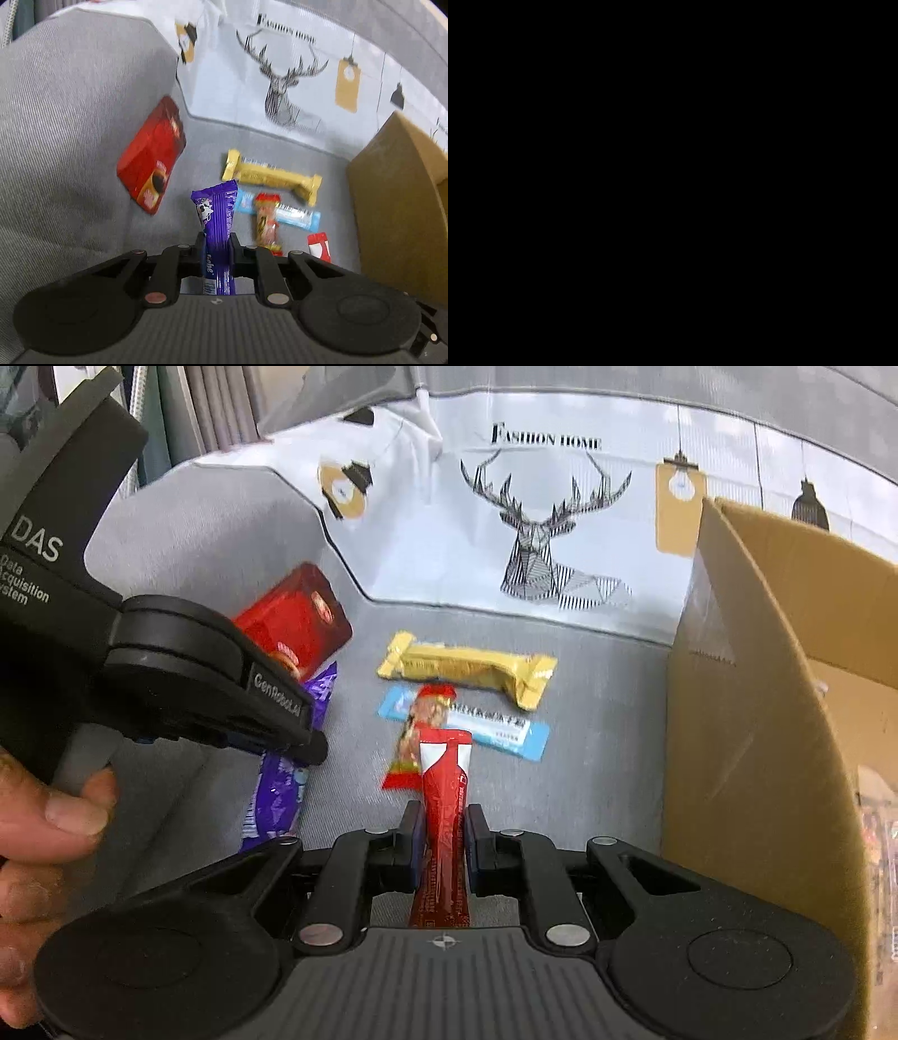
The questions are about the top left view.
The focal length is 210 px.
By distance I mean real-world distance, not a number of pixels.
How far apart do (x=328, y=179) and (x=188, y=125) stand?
221 mm

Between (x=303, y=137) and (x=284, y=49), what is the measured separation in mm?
187

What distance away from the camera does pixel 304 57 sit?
1.085ft

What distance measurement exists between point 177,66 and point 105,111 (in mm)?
133

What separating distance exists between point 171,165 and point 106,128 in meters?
0.12

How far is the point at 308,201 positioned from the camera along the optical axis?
23.7cm

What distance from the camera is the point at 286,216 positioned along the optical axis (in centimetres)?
23.2

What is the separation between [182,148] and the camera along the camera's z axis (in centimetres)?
25.7

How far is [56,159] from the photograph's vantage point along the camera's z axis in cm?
7.9

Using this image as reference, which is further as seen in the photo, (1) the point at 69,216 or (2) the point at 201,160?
(2) the point at 201,160

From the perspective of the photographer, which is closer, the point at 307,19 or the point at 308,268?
the point at 308,268

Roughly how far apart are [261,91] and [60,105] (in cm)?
32.9

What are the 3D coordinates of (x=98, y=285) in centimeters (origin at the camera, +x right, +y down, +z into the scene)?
(-4.5, 3.6, 6.2)

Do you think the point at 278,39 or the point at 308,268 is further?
the point at 278,39

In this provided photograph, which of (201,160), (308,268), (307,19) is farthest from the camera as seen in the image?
(307,19)

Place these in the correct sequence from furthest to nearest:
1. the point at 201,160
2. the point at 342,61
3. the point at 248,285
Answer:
the point at 342,61
the point at 201,160
the point at 248,285

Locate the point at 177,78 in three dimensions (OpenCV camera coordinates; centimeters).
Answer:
(-4.9, -13.1, 22.3)

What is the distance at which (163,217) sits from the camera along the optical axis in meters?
0.21

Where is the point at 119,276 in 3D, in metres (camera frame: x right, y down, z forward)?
(-0.039, 0.035, 0.070)

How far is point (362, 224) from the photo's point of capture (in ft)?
0.80

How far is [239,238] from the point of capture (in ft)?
0.70

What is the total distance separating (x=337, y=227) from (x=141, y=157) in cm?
25.3

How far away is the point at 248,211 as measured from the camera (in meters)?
0.23
